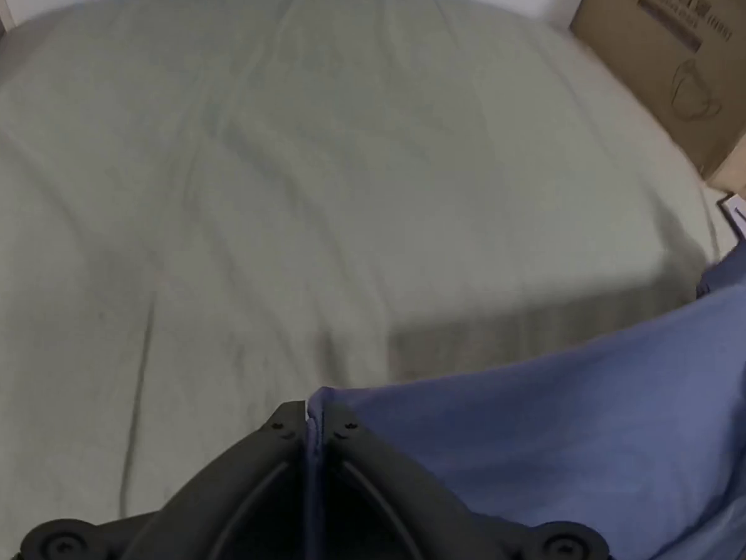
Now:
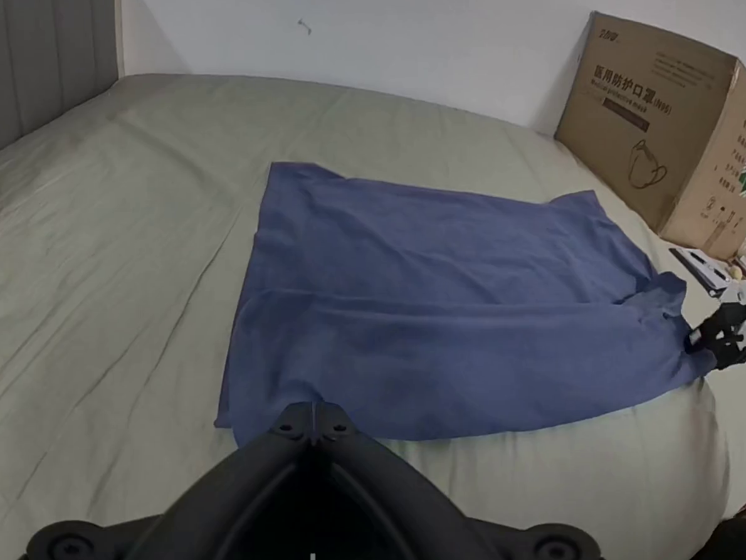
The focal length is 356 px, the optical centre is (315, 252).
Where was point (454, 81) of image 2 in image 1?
out of view
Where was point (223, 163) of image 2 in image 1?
[114, 180]
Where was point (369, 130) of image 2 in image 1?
[347, 48]
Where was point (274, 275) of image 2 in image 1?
hidden
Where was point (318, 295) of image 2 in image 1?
hidden
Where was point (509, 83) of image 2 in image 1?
out of view
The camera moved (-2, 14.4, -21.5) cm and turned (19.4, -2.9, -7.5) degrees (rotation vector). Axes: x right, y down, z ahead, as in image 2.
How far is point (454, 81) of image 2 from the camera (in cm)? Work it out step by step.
In image 1: out of view, so can't triangulate
Depth ≈ 98.8 cm
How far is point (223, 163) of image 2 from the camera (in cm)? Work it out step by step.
In image 1: (114, 180)
Lens distortion: too large to triangulate
Depth ≈ 50.4 cm
